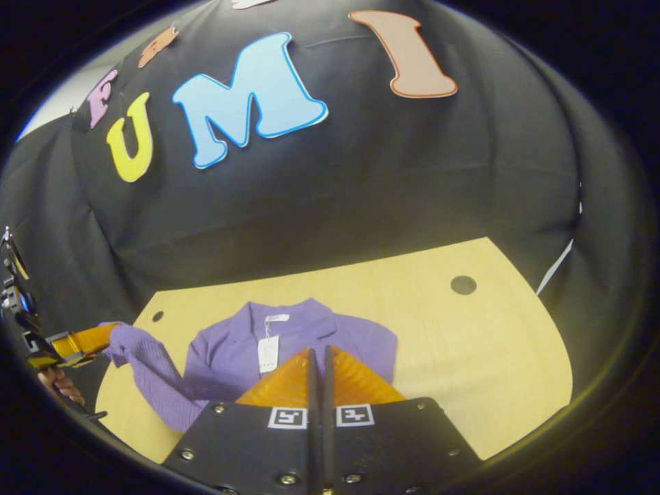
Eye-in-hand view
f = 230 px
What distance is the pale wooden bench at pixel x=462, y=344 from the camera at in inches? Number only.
10.5
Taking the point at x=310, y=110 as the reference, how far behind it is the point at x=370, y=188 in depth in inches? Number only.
3.4
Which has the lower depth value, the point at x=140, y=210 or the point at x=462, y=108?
point at x=462, y=108
